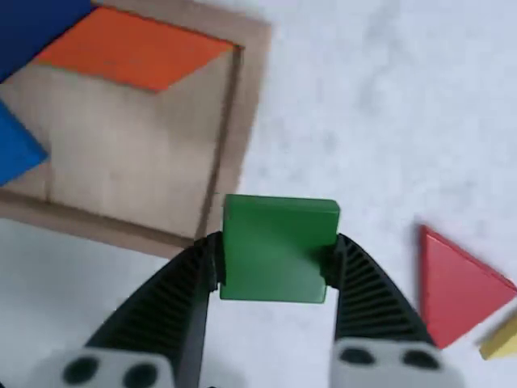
How wide does the green square @ (279, 250) measure?
(a) 3.2 cm
(b) 1.7 cm
a
Find the distance between the red triangle @ (457, 287) and the camera.
(a) 26.0 cm
(b) 18.5 cm
(c) 13.2 cm
(d) 9.4 cm
b
Say the depth of the green square @ (279, 250).
(a) 22.9 cm
(b) 12.1 cm
b
Estimate how far the red triangle @ (457, 287) lies from the green square @ (279, 250) in the physical scene.
(a) 11.6 cm
(b) 6.5 cm
a
